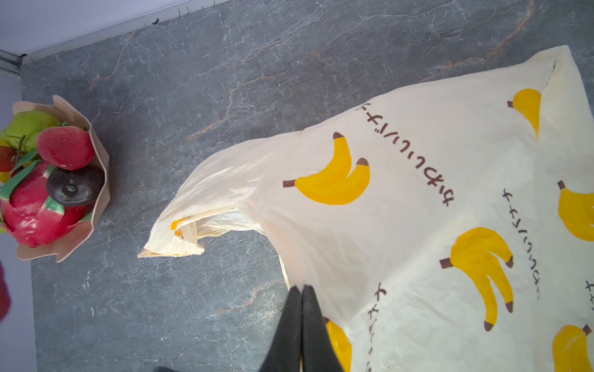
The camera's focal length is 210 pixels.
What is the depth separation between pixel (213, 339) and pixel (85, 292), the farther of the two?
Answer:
6.3 cm behind.
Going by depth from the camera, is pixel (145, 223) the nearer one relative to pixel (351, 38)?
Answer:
Nope
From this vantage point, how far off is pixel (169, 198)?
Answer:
Depth: 35.5 cm.
